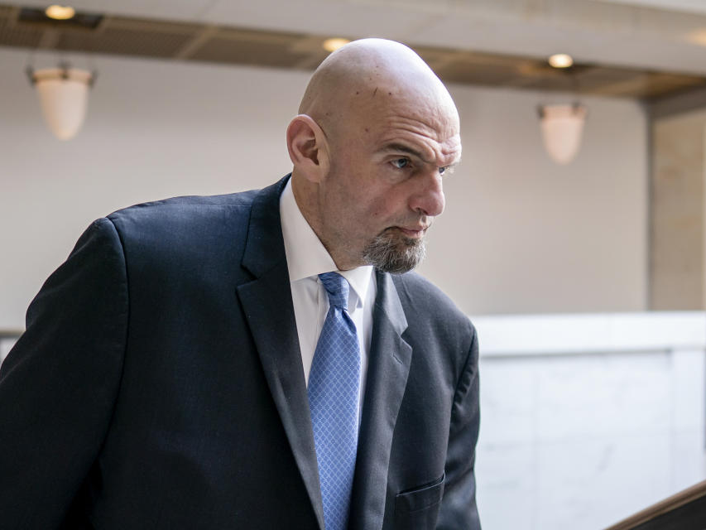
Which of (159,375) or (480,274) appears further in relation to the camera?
(480,274)

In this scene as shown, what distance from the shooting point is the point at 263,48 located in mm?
8363

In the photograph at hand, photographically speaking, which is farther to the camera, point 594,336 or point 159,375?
point 594,336

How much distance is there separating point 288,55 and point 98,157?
7.33 feet

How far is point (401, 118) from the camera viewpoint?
4.33ft

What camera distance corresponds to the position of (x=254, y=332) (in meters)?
1.34

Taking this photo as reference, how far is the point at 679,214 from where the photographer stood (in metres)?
10.8

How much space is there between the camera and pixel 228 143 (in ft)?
30.2

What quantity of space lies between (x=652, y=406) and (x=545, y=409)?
2.92 ft

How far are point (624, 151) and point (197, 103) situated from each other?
5.61m

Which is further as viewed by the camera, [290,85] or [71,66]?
[290,85]

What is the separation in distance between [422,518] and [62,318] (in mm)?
730

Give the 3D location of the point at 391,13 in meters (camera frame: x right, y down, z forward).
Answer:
(0.29, -1.84, 6.15)

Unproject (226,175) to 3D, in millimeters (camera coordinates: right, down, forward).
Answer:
(-1383, -972, 9202)

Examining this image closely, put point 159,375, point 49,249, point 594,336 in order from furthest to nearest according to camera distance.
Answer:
point 49,249
point 594,336
point 159,375

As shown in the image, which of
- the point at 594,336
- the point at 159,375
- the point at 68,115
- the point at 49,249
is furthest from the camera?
the point at 49,249

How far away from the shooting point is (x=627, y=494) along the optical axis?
596cm

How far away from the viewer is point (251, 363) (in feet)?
4.39

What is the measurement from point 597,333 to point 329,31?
3.07 m

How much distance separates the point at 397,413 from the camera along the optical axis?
4.96 ft

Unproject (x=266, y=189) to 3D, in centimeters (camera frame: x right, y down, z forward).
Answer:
(-16, -14, 154)

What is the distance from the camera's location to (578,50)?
23.8 feet

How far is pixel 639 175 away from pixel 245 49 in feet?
18.5
